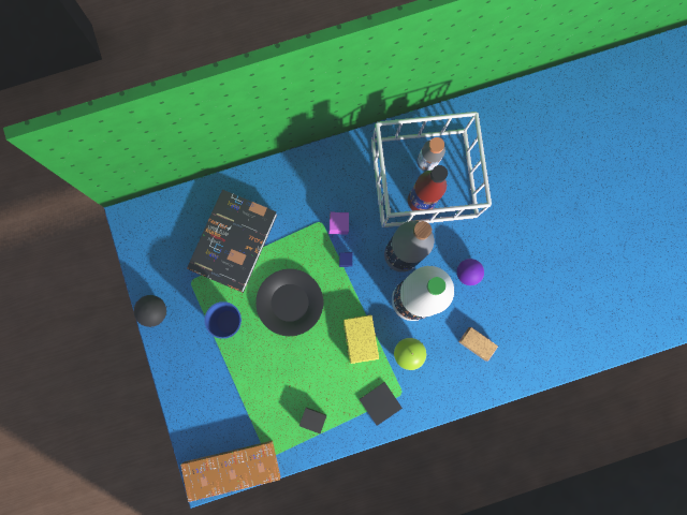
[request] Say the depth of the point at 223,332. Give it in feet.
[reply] 4.8
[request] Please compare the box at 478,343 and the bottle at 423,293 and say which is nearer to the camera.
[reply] bottle
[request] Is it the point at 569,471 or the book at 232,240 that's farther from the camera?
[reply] point at 569,471
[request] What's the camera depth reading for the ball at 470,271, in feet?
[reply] 4.8
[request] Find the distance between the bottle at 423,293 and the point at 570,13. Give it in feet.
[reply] 2.0
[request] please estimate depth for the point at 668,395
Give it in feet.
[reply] 7.0
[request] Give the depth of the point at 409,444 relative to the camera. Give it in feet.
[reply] 6.8
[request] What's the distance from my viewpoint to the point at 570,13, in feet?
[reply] 4.4
